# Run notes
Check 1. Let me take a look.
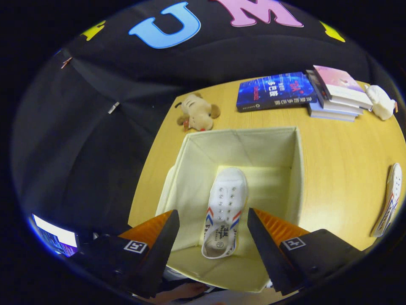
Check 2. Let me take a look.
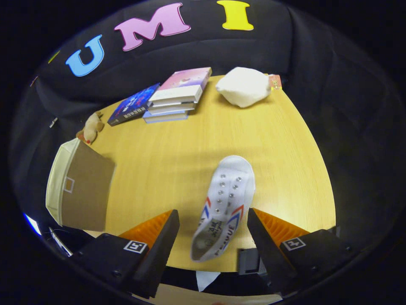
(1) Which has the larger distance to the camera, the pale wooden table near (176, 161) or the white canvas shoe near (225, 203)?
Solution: the pale wooden table
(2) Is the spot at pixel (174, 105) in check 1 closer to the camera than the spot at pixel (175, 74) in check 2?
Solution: no
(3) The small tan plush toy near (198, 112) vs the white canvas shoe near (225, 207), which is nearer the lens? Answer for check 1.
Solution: the white canvas shoe
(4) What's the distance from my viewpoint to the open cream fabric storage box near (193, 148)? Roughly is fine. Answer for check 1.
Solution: 0.27 m
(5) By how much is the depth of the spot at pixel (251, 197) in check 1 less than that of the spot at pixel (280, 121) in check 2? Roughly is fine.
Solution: 0.05 m
